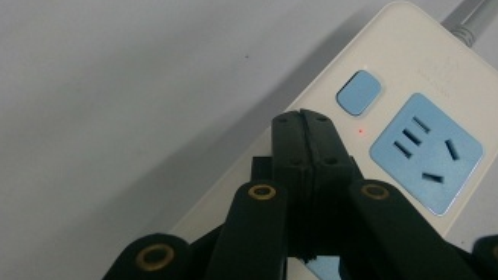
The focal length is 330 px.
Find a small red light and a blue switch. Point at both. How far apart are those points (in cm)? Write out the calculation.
Small red light: pixel (361, 131), depth ≈ 12.3 cm
Blue switch: pixel (358, 92), depth ≈ 12.7 cm
Offset across the image ≈ 1.5 cm
Depth offset = 12.7 − 12.3 = 0.4 cm
Total distance = √(offset across the image² + depth offset²) = √(1.5² + 0.4²) = 1.6 cm
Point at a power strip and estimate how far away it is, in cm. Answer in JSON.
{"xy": [440, 64], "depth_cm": 13.5}
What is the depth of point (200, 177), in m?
0.139
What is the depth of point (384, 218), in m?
0.063
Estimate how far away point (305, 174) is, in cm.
7.9
